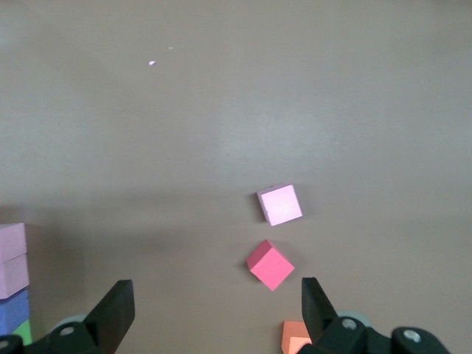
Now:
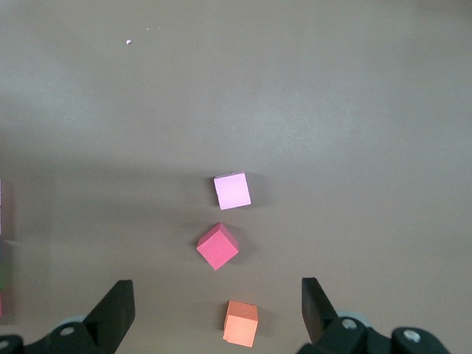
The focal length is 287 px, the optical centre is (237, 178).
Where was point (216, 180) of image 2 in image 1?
[263, 195]
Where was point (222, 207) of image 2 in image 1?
[272, 223]
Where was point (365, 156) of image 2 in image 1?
[402, 153]
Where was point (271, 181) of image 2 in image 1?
[314, 190]
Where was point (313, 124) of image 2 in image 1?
[348, 127]
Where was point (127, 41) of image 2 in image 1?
[151, 62]
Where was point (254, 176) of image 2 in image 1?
[296, 187]
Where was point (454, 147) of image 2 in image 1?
out of view
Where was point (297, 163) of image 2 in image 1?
[337, 168]
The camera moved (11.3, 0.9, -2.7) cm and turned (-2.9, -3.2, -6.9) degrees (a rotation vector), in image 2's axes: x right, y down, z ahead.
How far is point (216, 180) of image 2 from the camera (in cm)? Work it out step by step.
Same point in image 1: (263, 195)
Lens distortion: small
Corrected for the turn = (263, 195) rotated by (2.9, 3.2, 6.9) degrees = (278, 185)
Disparity in x = 278 - 216 = 62 px
Pixels from centre = 278 - 237 = 41 px
Depth = (focal length · move right - pixels from centre · move ahead) / disparity = (287 · 11.3 - 41 · (-2.7)) / 62 = (3243.1 - (-110.7)) / 62 = 3353.8 / 62 = 54.1 cm
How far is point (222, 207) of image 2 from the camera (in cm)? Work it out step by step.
Same point in image 1: (272, 223)
Lens distortion: small
Corrected for the turn = (272, 223) rotated by (2.9, 3.2, 6.9) degrees = (283, 213)
Disparity in x = 283 - 222 = 61 px
Pixels from centre = 283 - 237 = 46 px
Depth = (focal length · move right - pixels from centre · move ahead) / disparity = (287 · 11.3 - 46 · (-2.7)) / 61 = (3243.1 - (-124.2)) / 61 = 3367.3 / 61 = 55.2 cm
